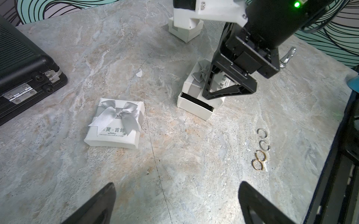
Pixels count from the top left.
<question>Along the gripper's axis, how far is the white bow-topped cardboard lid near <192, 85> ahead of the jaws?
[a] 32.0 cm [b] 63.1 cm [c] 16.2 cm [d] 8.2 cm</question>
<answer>[c]</answer>
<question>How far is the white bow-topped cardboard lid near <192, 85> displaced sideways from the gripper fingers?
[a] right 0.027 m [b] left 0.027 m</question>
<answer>[a]</answer>
